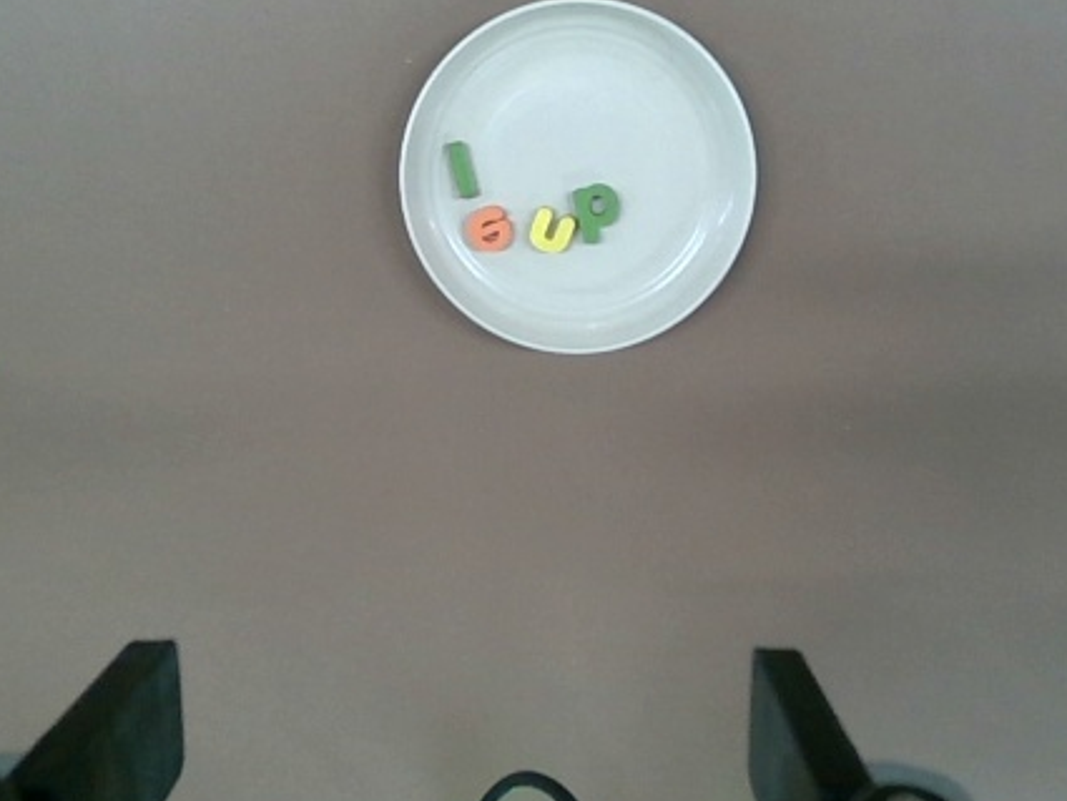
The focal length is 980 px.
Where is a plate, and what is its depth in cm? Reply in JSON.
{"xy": [591, 111], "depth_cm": 54.8}
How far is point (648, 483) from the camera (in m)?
0.614
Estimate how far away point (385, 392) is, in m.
0.603
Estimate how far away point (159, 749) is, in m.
0.142
